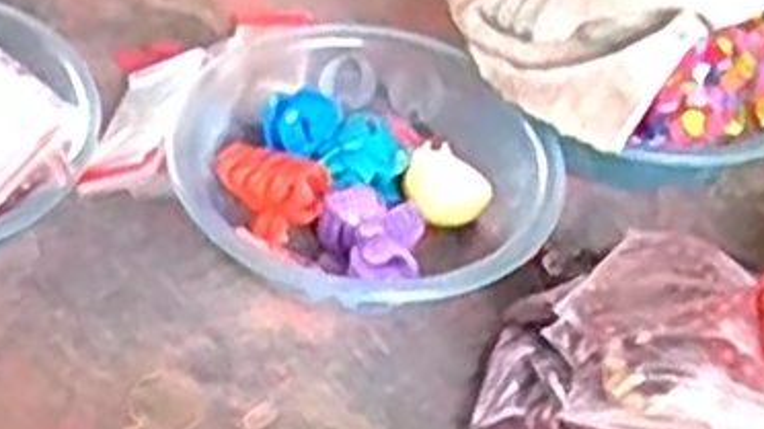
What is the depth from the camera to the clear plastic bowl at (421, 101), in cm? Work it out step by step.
Opposite edges: (165, 163), (565, 163)
True size across the line of sight ≈ 25.4 cm
Size in the image = 565 − 165 = 400 px
Focal length ≈ 1370 px
Distance = focal length × true size ÷ size in the image = 1370 × 25.4 ÷ 400 = 87.0 cm
